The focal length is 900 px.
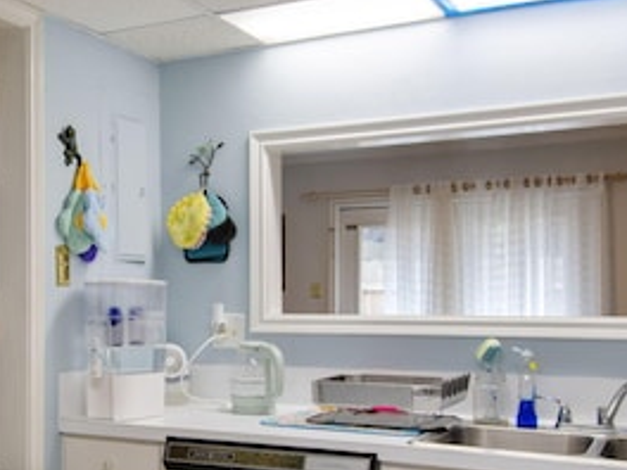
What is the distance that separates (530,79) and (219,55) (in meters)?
1.08

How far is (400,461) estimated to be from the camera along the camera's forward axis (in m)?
2.40

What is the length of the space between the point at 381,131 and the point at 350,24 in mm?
364

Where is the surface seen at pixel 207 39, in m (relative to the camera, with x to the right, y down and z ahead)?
(-0.37, -0.68, 3.14)

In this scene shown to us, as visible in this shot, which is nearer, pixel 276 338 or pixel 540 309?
pixel 276 338

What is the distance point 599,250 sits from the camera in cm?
375

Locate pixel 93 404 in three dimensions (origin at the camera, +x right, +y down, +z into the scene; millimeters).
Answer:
(-691, 536, 2741)

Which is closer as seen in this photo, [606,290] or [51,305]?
[51,305]

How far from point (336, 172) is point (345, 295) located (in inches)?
18.6

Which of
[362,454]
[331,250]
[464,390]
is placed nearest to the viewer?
[362,454]

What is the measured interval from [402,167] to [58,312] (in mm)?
1539

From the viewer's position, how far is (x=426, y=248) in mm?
3760

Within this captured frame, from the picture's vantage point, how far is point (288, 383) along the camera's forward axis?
3171mm

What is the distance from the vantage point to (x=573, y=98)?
2880mm

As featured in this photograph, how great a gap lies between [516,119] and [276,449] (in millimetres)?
1258

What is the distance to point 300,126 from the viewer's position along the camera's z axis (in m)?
3.19

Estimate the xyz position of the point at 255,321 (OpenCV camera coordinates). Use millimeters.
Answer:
(-211, 310, 3211)

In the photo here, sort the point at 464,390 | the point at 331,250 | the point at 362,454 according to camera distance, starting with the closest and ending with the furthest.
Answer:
the point at 362,454
the point at 464,390
the point at 331,250

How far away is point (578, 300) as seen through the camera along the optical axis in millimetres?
3869

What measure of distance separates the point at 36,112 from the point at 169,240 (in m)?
0.81

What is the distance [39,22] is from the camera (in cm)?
277

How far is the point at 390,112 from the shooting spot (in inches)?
122
